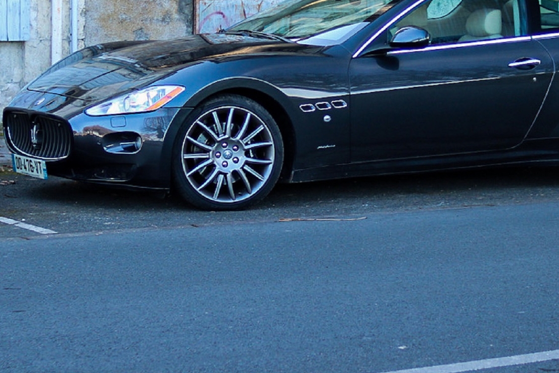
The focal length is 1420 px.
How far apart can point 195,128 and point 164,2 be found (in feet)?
16.9

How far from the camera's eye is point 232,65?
354 inches

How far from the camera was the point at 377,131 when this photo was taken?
30.9 feet

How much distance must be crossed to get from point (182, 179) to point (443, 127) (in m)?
1.90

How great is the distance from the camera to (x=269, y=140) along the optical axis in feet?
29.9

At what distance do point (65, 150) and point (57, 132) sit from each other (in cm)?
17

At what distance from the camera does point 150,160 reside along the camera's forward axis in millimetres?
8761

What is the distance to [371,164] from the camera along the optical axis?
948 cm

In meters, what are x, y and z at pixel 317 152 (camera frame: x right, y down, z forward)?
(0.25, -0.23, 9.26)

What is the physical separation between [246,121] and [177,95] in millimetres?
506

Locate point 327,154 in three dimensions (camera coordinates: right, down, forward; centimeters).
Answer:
(32, -21, 930)

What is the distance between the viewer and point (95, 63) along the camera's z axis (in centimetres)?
958

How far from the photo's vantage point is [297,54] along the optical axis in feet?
30.5

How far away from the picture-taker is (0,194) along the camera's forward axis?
9761mm

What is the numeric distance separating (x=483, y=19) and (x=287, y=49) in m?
1.53

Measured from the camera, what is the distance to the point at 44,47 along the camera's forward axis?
528 inches

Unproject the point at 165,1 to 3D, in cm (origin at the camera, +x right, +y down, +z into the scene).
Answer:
(-112, -181, 1380)

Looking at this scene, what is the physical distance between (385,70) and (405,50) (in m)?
0.24
